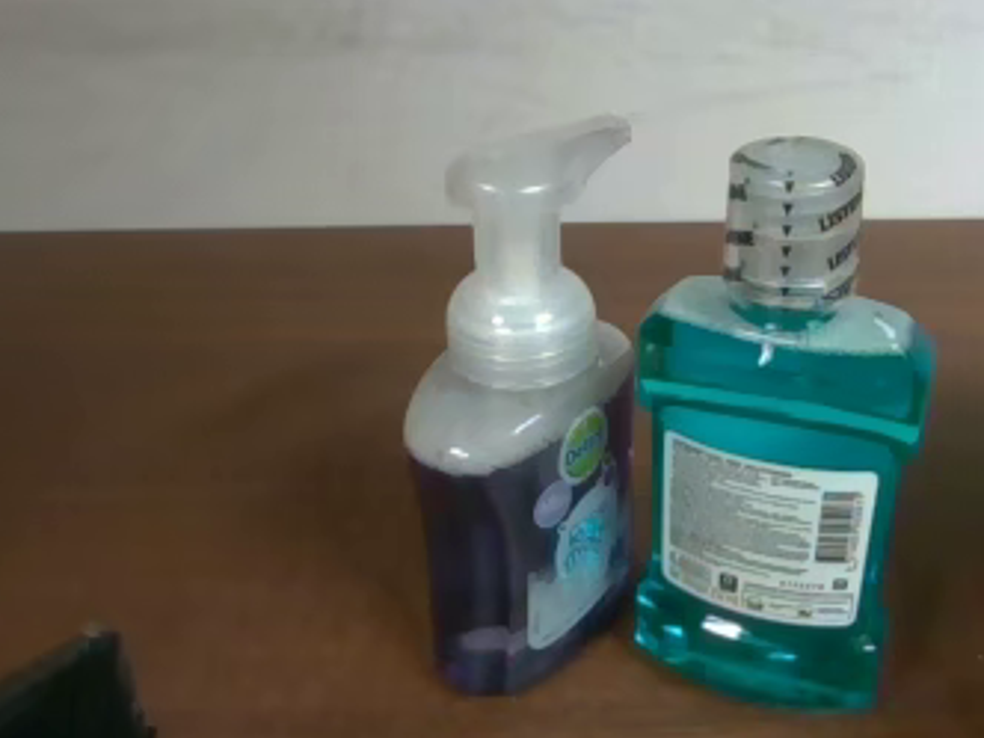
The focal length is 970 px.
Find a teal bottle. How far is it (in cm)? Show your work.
Location: (783, 366)
Endpoints: (640, 401), (919, 438)
Size in pixels = sqrt((919 - 640)^2 + (438 - 401)^2) = 281 px
Actual size ≈ 7.2 cm
Distance from the camera = focal length * actual size / size in pixels = 970 * 7.2 / 281 = 24.9 cm
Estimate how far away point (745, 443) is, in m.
0.248
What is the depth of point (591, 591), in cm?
30.7
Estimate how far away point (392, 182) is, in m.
0.628
